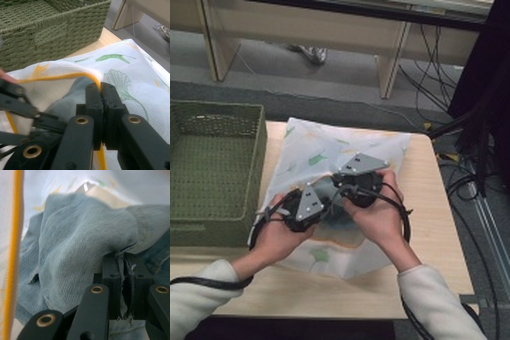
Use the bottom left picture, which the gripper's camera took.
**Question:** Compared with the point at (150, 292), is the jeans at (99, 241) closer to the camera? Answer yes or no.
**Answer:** No.

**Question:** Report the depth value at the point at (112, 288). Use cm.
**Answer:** 7.5

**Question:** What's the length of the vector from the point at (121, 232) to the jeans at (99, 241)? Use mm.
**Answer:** 14

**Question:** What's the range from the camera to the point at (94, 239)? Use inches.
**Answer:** 3.6

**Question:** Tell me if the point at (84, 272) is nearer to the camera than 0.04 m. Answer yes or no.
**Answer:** No.

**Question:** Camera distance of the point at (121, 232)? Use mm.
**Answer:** 91

